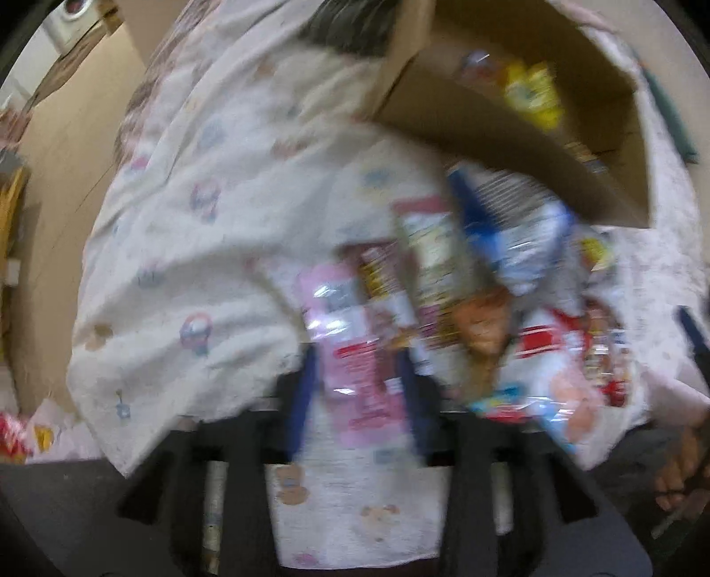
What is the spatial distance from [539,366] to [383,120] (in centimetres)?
17.2

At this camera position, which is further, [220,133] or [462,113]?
[220,133]

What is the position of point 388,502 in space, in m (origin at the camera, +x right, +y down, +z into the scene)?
(0.020, 0.137, 0.131)

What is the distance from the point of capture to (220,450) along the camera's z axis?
0.061 meters

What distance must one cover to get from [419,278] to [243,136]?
0.149 metres

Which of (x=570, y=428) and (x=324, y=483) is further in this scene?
(x=324, y=483)

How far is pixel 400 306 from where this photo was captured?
15.7 centimetres

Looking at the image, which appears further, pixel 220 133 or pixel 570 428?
pixel 220 133

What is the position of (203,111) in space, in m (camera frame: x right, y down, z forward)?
(-0.118, -0.134, 0.155)

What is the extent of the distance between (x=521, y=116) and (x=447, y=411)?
0.455ft

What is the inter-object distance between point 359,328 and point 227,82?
0.216 meters

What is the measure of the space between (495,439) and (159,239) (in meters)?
0.192

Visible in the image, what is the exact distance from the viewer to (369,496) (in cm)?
13.1

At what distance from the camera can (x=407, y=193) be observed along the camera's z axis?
6.62 inches

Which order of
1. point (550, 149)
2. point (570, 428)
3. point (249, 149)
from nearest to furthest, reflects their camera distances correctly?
point (570, 428) < point (550, 149) < point (249, 149)

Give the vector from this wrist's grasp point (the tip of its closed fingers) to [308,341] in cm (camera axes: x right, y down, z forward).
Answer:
(-2.6, -0.4, 1.4)

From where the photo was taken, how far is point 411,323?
156 millimetres

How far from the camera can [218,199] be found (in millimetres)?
144

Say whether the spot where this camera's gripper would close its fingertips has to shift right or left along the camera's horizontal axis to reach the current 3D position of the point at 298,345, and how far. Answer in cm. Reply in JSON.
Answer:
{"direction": "left", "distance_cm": 3.1}

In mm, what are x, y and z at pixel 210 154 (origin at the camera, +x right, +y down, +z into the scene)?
(-97, -87, 149)

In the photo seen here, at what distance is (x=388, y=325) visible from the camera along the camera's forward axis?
155 mm

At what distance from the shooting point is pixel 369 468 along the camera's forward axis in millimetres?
136

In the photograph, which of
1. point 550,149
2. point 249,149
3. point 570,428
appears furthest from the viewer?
point 249,149

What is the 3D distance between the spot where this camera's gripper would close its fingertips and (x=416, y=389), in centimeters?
4.5

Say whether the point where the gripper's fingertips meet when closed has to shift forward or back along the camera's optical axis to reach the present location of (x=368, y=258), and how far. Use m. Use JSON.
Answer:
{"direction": "forward", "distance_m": 0.027}

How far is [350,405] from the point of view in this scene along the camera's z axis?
0.144 metres
